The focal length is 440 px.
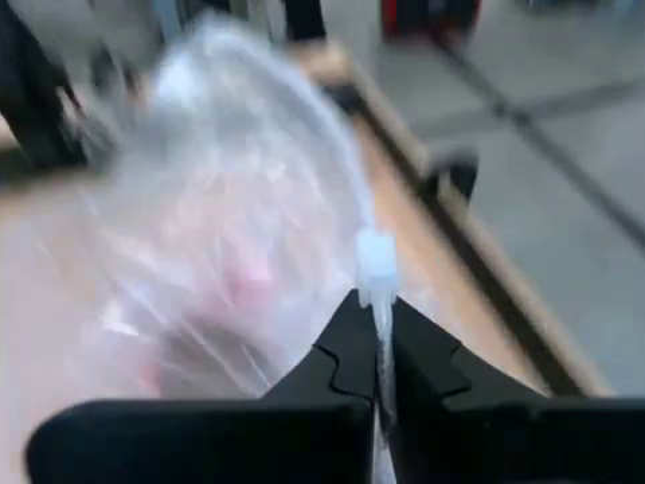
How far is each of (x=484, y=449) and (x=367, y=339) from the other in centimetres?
3.3

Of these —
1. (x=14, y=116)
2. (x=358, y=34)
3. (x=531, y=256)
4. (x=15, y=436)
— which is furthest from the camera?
(x=358, y=34)

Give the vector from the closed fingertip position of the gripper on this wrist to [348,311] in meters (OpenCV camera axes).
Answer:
(-0.007, -0.004, -0.020)

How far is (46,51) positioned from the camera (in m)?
0.43

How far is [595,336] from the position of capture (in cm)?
131.6

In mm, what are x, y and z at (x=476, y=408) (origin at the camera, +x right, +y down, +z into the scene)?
(19, 21, 54)

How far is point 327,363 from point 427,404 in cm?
1.6

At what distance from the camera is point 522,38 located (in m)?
2.67

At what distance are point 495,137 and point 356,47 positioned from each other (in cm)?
110.1

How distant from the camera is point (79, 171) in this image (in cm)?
50.2

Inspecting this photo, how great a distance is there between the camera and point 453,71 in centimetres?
241.0

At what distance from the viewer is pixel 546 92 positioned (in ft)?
7.40

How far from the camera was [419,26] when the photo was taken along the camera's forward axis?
8.056 feet

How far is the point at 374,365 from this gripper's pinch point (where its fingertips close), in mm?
38

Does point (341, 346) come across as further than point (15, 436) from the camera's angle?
No

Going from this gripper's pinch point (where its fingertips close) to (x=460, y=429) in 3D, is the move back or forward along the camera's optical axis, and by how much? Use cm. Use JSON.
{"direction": "back", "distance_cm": 5.8}

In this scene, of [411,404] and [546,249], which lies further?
[546,249]

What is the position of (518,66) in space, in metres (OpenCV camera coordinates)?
(1.120, -1.004, 2.443)

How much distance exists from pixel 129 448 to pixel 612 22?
370.8 cm

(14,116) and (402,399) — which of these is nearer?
(402,399)

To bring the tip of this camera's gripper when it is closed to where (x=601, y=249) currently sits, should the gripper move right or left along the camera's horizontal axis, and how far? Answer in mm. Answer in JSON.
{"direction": "right", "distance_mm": 1006}

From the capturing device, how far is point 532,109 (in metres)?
2.15

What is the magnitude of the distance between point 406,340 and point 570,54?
10.098 feet

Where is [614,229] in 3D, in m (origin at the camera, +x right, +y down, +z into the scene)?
(1.113, -0.049, 1.620)

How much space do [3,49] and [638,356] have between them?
5.236ft

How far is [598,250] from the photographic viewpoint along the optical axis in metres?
1.55

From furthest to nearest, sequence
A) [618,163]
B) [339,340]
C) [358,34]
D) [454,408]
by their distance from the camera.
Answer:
[358,34]
[618,163]
[339,340]
[454,408]
